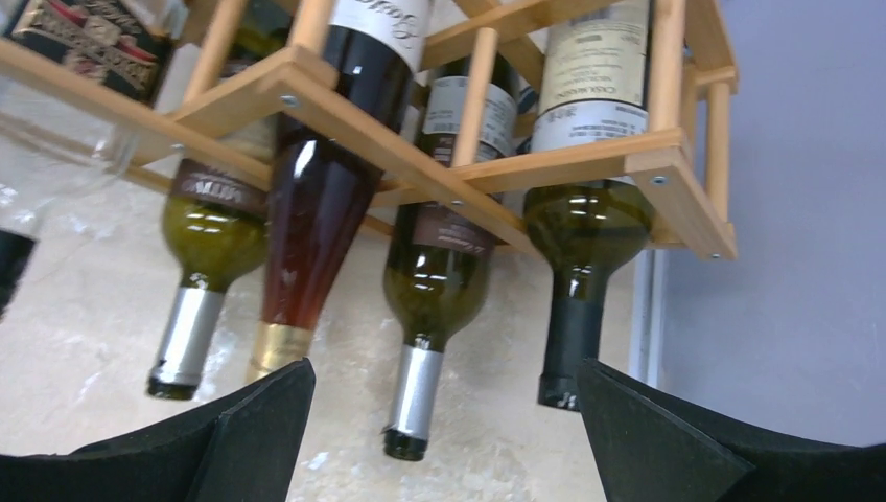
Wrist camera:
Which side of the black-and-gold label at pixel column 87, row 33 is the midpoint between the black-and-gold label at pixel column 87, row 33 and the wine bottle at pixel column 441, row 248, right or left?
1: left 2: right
2
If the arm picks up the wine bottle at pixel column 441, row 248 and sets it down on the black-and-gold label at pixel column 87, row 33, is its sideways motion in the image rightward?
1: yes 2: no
2
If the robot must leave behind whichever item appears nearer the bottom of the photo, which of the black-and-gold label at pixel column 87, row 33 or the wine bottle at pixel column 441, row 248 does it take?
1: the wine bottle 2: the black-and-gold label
2
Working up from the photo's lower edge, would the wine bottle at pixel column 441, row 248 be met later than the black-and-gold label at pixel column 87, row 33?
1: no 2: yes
1
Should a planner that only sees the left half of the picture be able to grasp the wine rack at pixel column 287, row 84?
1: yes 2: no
1
